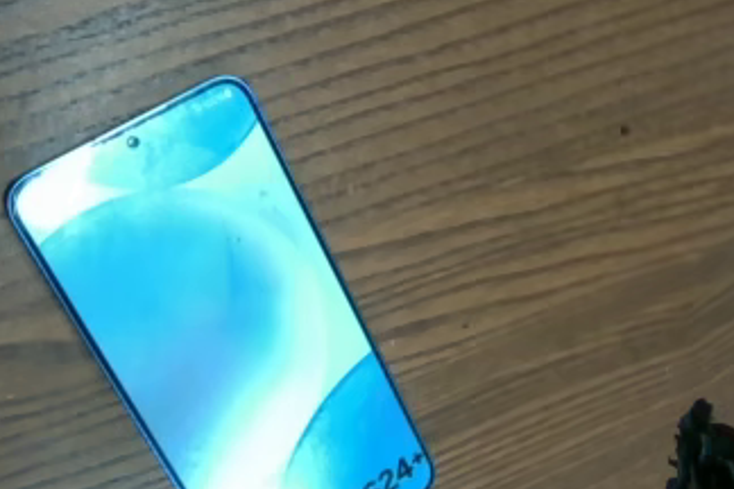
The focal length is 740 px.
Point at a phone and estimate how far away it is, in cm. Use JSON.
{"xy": [161, 216], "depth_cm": 21.0}
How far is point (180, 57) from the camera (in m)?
0.219
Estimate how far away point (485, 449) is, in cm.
27.6
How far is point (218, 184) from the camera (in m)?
0.216
